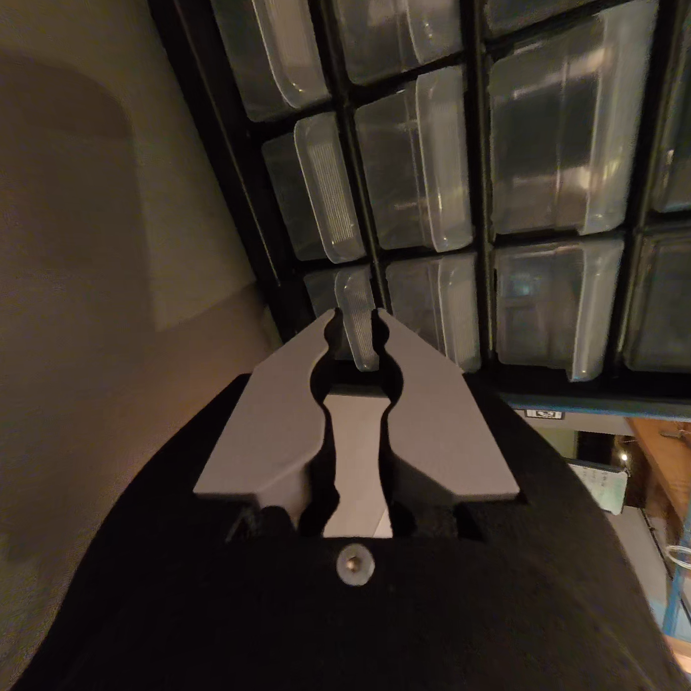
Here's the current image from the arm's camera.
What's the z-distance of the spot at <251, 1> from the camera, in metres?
Around 0.111 m.

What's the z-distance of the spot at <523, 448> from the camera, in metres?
Around 0.071 m.

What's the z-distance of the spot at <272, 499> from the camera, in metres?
Around 0.064 m.

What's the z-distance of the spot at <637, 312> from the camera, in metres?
Around 0.113 m.

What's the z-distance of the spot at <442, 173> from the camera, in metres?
Around 0.107 m.

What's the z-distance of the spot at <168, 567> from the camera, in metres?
Around 0.054 m.

